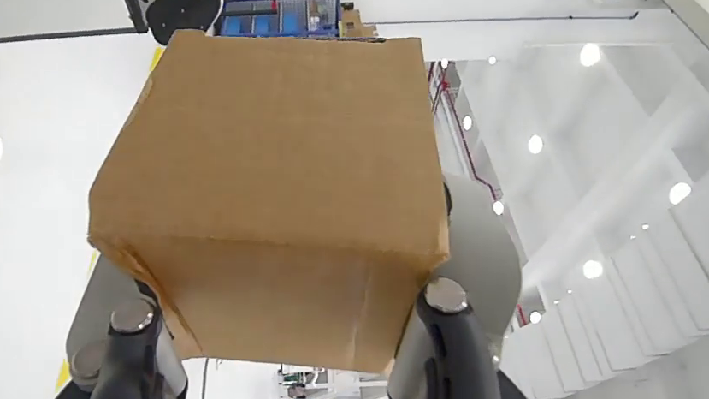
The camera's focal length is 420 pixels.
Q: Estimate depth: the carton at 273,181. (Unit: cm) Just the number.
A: 9.2
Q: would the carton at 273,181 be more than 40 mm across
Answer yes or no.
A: yes
